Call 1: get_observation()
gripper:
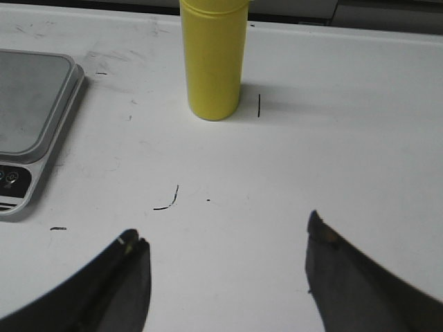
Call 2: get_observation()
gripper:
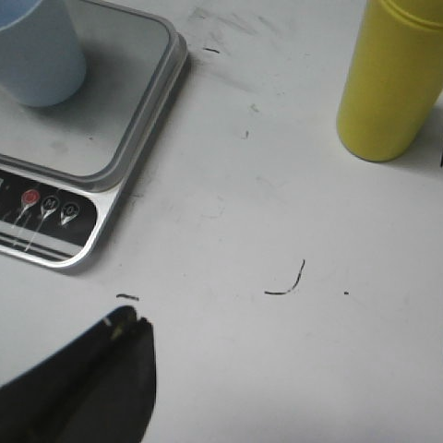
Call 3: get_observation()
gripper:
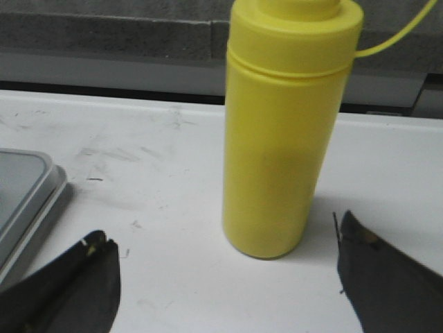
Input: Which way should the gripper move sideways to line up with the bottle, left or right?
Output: right
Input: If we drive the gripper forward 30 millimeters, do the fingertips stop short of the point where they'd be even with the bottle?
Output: yes
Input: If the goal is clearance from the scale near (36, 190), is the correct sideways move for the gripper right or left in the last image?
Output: right
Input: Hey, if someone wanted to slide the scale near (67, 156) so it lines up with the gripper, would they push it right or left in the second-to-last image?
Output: right
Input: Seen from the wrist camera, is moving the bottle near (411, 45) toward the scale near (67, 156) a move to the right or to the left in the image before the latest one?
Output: left
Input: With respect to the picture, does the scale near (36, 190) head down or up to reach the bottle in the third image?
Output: up
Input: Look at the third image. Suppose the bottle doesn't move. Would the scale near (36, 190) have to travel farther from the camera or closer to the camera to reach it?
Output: closer
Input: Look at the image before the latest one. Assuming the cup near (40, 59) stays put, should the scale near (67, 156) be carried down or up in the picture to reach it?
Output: up
